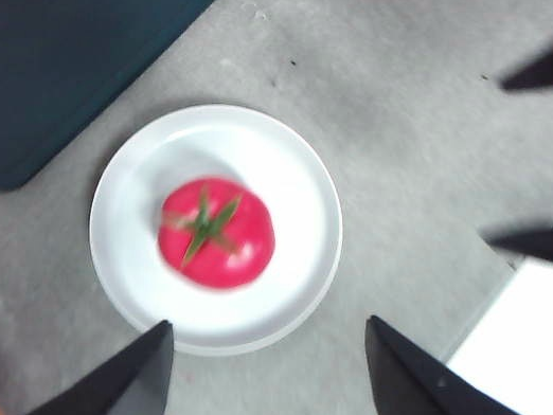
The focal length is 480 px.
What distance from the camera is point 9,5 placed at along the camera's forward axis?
1.193 ft

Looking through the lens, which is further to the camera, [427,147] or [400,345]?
[427,147]

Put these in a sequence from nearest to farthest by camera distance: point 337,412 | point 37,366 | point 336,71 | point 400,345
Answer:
1. point 400,345
2. point 37,366
3. point 337,412
4. point 336,71

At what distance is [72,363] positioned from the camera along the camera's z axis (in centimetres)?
35.2

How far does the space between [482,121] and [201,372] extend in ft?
1.022

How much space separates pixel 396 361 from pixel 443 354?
33.0 centimetres

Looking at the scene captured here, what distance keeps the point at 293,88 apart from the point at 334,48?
49 millimetres

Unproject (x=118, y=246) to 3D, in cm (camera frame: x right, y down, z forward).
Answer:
(-11.8, 2.9, 35.7)

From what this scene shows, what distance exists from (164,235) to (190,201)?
28 mm

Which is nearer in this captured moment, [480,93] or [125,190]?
[125,190]

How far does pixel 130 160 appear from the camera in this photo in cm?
35.9

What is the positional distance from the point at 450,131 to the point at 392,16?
11.0cm

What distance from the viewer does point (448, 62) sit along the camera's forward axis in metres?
0.417

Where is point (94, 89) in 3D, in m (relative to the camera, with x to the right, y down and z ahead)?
(-0.138, -0.090, 0.366)

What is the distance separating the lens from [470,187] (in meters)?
0.410

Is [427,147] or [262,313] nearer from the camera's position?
[262,313]

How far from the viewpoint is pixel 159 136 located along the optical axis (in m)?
0.362

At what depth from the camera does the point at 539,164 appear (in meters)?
0.421

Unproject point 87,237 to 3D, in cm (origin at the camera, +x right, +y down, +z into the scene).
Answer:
(-14.2, 2.3, 36.1)

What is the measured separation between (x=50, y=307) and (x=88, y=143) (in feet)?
0.412

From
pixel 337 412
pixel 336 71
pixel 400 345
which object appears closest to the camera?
pixel 400 345

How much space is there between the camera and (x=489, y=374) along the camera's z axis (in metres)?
0.397

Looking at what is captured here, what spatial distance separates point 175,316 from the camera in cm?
36.1
